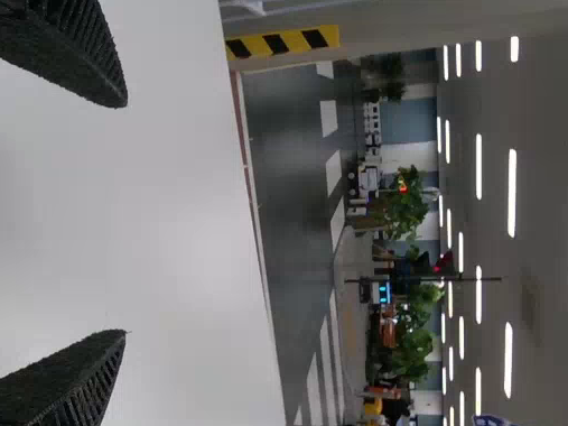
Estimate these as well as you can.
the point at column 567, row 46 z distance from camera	4.04 m
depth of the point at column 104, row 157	0.33 m
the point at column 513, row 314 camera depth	6.08 m
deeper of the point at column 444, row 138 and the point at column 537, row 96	The point at column 444, row 138
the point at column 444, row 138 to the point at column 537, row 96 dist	5.08 m
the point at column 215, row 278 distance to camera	0.51 m
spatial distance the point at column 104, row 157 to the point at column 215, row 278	0.22 m
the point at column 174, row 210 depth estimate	0.43 m
